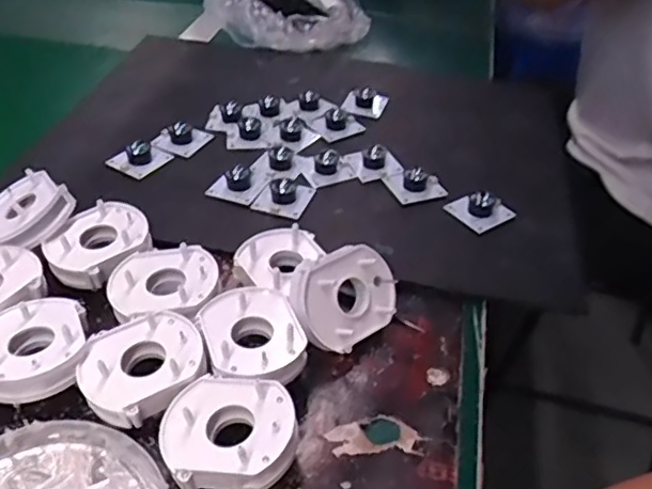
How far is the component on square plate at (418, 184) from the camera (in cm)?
54.8
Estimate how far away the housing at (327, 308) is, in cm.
40.6
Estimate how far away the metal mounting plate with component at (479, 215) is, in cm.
51.6
